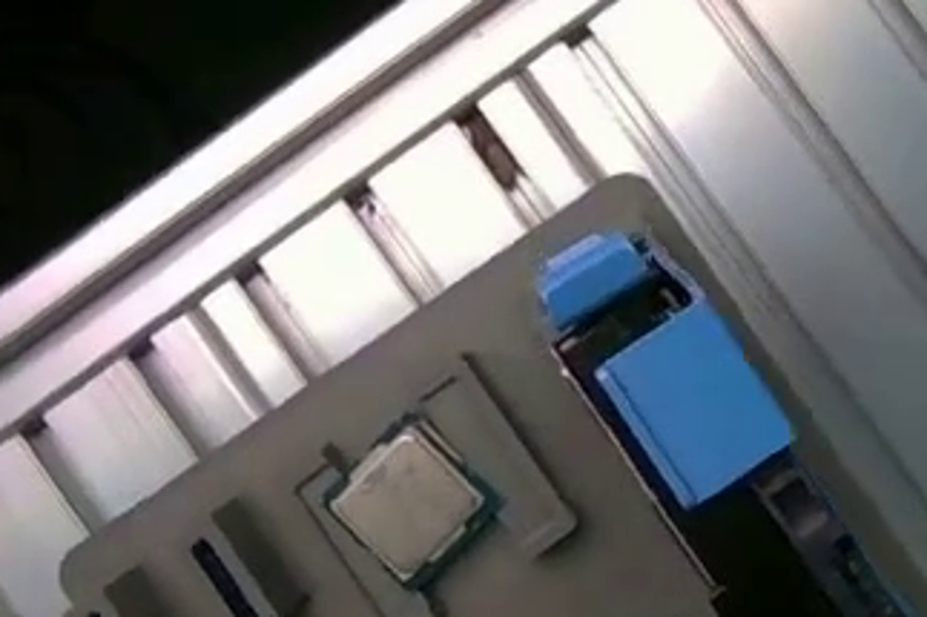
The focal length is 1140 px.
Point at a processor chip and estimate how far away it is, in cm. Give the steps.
Position in the image: (411, 503)
Opposite edges: (365, 455), (456, 546)
Apparent size = √((456 − 365)² + (546 − 455)²) = 129 px
True size ≈ 3.5 cm
Depth = focal length × true size ÷ apparent size = 1140 × 3.5 ÷ 129 = 30.9 cm
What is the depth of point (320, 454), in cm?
31.4
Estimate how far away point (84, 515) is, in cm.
33.5
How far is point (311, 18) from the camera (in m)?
1.116
